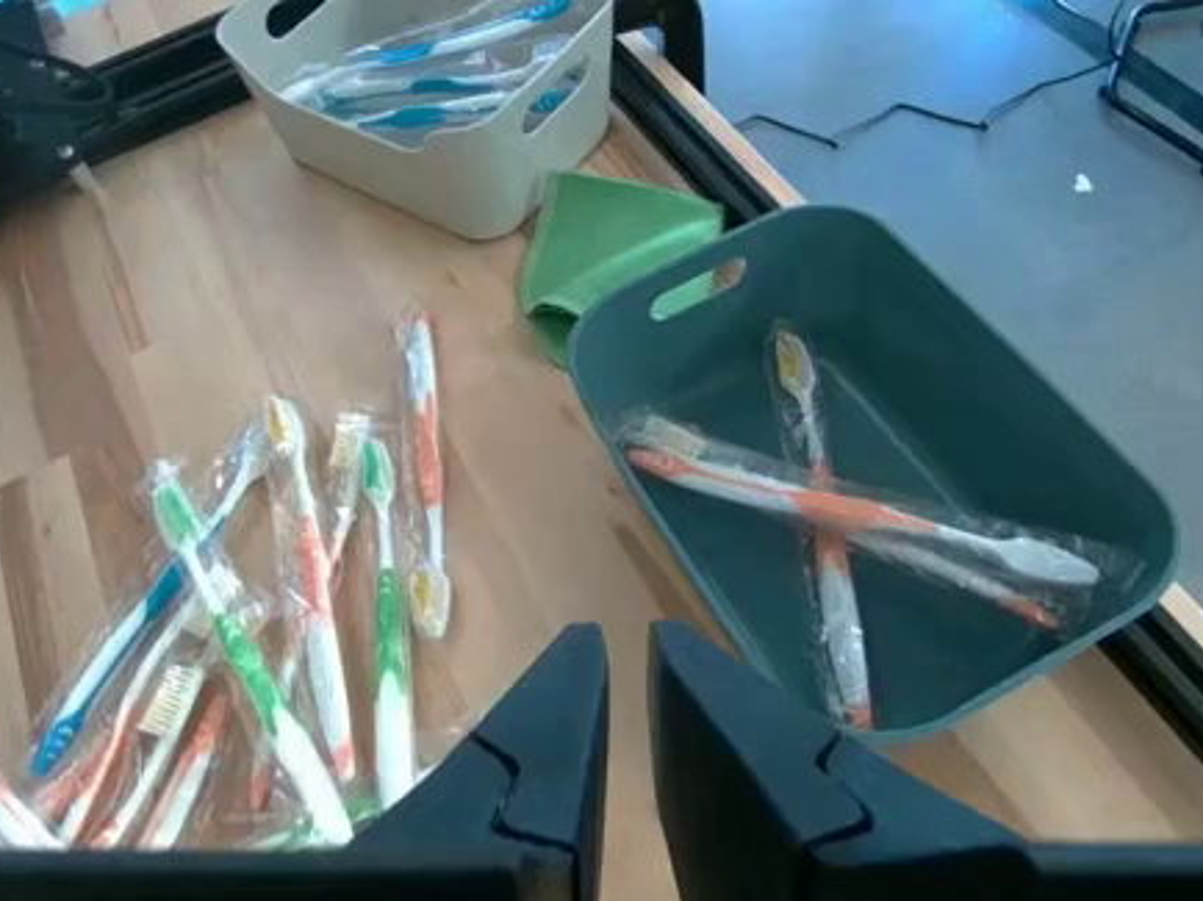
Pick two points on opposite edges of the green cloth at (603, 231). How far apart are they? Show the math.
Physical size ≈ 9.7 cm
Edge pixels: (519, 302), (658, 187)
Apparent size = √((658 - 519)² + (302 - 187)²) = 180 px
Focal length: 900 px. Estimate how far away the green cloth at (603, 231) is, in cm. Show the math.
Distance = focal length · physical size / apparent size = 900 · 9.7 / 180 = 48.5 cm
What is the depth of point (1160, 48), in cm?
165.2
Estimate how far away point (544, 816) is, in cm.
6.1
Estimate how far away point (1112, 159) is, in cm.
156.0
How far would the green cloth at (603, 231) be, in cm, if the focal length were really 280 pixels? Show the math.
Distance = focal length · physical size / apparent size = 280 · 9.7 / 180 = 15.1 cm
